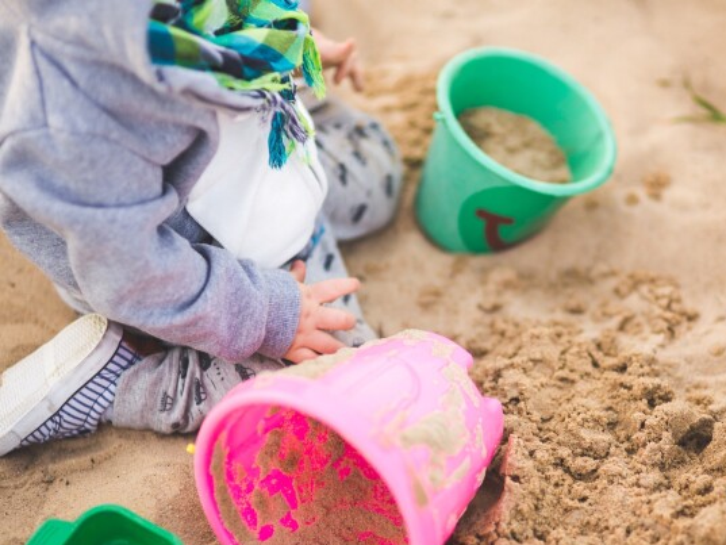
direct distance the surface at (204, 195)–the green sand toy at pixel (490, 185) = 0.240 meters
larger camera distance the green plant sprout at pixel (706, 107) or the green sand toy at pixel (490, 185) = the green plant sprout
the pink bucket at pixel (349, 469) depth from viewpoint = 0.859 meters
sensor-to-hoodie cuff distance = 0.850 meters
